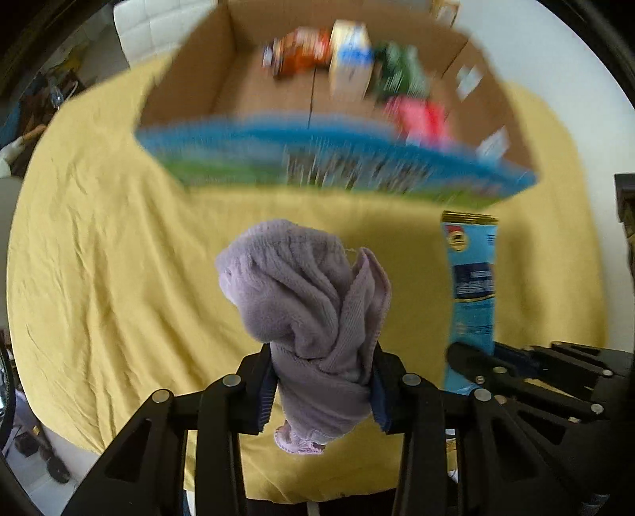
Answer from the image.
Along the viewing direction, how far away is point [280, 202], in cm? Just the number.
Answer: 22.0
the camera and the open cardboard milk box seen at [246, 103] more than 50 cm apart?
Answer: no
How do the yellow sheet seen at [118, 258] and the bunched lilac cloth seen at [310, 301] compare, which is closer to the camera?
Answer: bunched lilac cloth
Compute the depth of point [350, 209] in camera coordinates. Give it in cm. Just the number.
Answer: 22.8
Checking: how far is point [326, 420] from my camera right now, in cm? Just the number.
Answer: 8.9
